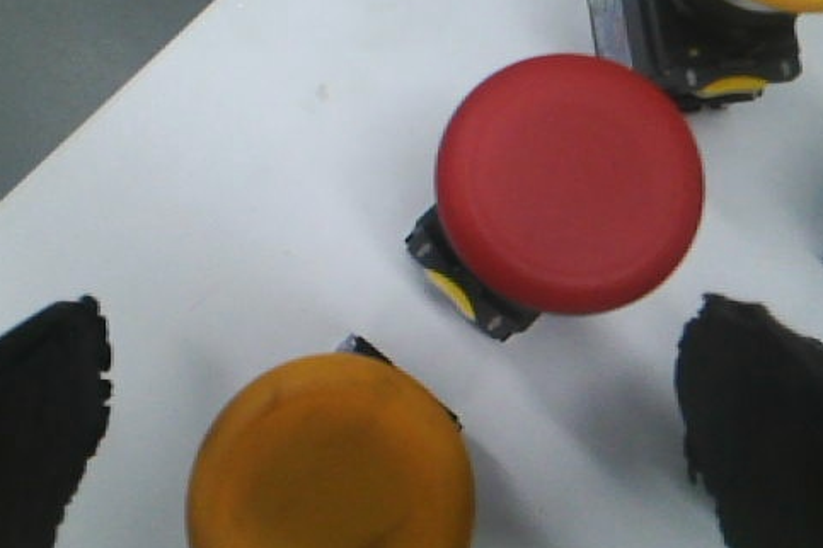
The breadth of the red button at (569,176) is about 3.7cm.
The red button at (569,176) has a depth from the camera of 11.8cm.
